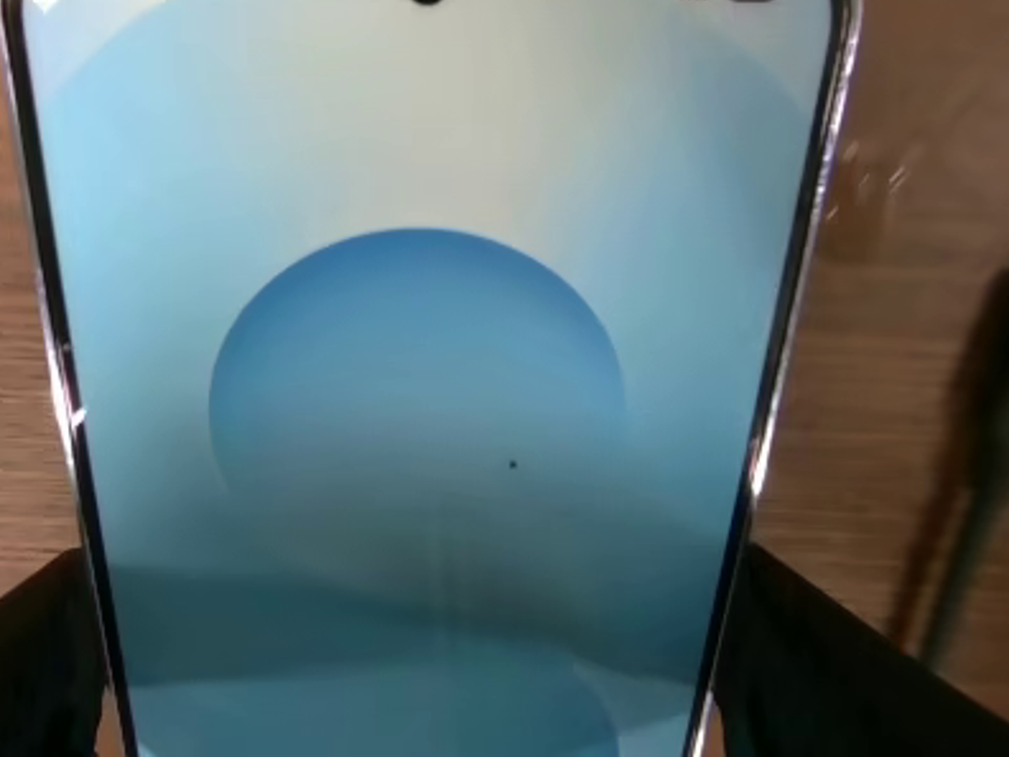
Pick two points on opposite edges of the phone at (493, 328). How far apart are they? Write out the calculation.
Actual size ≈ 7.3 cm
Edge pixels: (47, 328), (788, 328)
Size in pixels = 788 - 47 = 741 px
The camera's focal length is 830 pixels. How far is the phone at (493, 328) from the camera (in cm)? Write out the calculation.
Depth = focal length × actual size / size in pixels = 830 × 7.3 / 741 = 8.2 cm
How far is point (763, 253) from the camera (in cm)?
7.8
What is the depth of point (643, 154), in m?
0.07
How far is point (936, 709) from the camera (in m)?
0.06
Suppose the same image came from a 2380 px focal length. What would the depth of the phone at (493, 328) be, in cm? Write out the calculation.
Depth = focal length × actual size / size in pixels = 2380 × 7.3 / 741 = 23.4 cm
